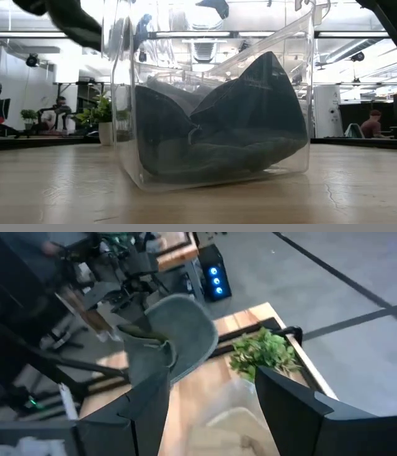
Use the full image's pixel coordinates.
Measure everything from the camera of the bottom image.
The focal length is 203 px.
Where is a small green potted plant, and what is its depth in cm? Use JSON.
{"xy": [264, 353], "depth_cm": 47.0}
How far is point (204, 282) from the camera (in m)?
2.26
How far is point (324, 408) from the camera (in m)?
0.06
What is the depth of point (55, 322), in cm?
278.4
